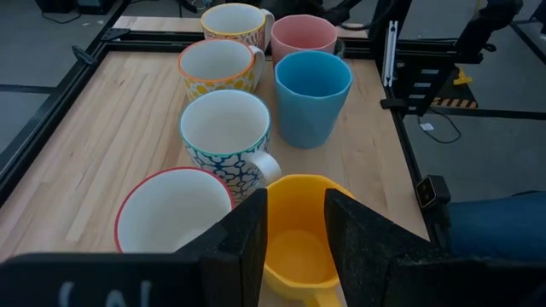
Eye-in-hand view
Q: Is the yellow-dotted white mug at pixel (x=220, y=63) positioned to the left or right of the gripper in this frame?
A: Should be left.
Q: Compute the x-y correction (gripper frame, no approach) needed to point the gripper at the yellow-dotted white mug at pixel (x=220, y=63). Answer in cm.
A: Shift 7.9 centimetres left and 4.7 centimetres up.
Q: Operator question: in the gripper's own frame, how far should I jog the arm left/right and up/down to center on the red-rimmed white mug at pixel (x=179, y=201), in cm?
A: It's 9.1 centimetres left and 6.1 centimetres down in the gripper's frame.
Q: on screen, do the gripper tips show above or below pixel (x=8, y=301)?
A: In the picture, the gripper tips are above pixel (x=8, y=301).
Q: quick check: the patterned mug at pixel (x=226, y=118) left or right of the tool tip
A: My answer: left.
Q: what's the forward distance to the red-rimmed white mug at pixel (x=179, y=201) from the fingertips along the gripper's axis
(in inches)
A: 4.3 inches along the approach axis.
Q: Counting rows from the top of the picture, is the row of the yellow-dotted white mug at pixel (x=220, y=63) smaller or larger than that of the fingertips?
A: The row number is smaller for the yellow-dotted white mug at pixel (x=220, y=63).
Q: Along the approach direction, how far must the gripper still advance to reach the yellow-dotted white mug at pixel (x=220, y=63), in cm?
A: 26.4 centimetres ahead.
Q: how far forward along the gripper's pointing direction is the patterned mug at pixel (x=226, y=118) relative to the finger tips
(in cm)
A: That'd be 17.1 centimetres.
